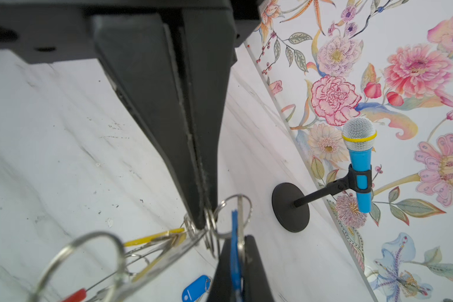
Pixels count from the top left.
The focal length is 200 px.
Report the horizontal and vertical correction that brings the gripper in line with the loose blue-tagged key @ (195, 290). Answer: Left by 0.066 meters, down by 0.270 meters.
What forward distance along the approach axis separates the fingertips from the loose blue-tagged key @ (195, 290)? Answer: Approx. 0.118 meters.
